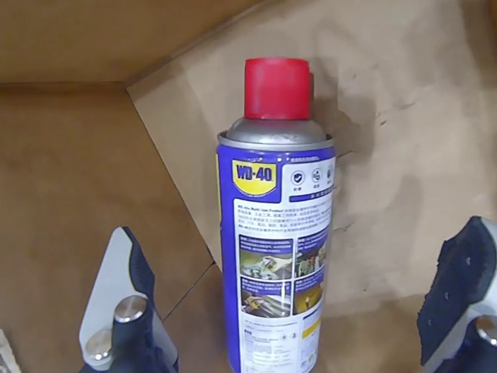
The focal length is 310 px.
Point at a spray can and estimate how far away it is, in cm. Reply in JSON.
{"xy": [276, 157], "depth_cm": 14.2}
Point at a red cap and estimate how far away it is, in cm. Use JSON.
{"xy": [278, 84], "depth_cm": 14.4}
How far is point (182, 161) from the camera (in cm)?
22.1
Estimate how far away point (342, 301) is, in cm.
23.5
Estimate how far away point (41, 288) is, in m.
0.126
